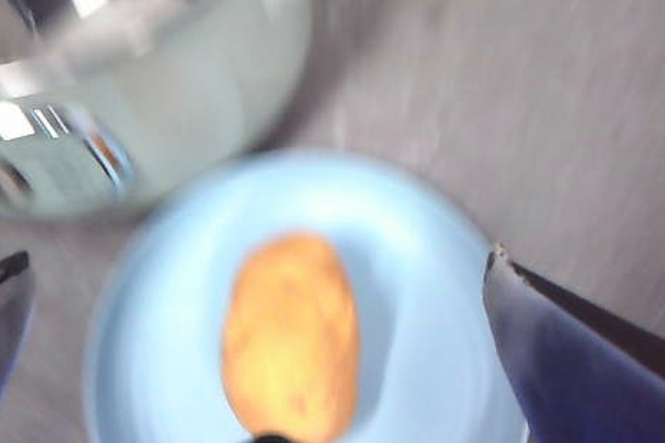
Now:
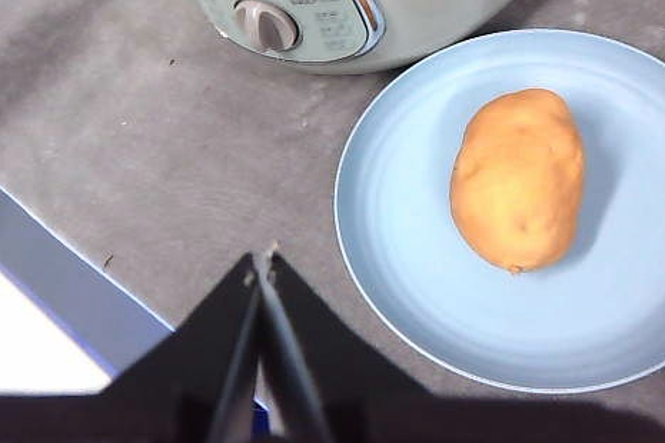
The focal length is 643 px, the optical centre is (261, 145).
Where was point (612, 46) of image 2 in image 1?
[373, 171]
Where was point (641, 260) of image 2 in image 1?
[431, 413]
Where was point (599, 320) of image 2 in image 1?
out of view
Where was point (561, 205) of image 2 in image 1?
[339, 372]
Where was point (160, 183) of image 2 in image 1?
out of view
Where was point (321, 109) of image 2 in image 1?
[74, 261]
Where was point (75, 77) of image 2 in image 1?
out of view
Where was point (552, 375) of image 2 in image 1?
out of view
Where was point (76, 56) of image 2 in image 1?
out of view
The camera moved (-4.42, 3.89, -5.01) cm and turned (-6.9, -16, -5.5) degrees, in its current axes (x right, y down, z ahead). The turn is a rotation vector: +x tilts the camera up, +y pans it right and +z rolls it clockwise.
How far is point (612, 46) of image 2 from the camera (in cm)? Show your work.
Match in image 1: (373, 171)
Lens distortion: small
Corrected for the turn = (373, 171) rotated by (6.9, 16, 5.5) degrees = (574, 113)
Parallax in y = 113 - 46 = 67 px
Pixels from centre = 113 - 145 = -32 px
Depth = (focal length * move down - pixels from centre * move ahead) / parallax = (643 * 3.89 - (-32) * (-5.01)) / 67 = (2501.27 - 160.32) / 67 = 2340.95 / 67 = 34.9 cm
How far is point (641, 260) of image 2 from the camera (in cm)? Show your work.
Match in image 1: (431, 413)
Lens distortion: small
Corrected for the turn = (431, 413) rotated by (6.9, 16, 5.5) degrees = (604, 375)
Parallax in y = 375 - 260 = 115 px
Pixels from centre = 375 - 145 = 230 px
Depth = (focal length * move down - pixels from centre * move ahead) / parallax = (643 * 3.89 - 230 * (-5.01)) / 115 = (2501.27 - (-1152.3)) / 115 = 3653.57 / 115 = 31.8 cm
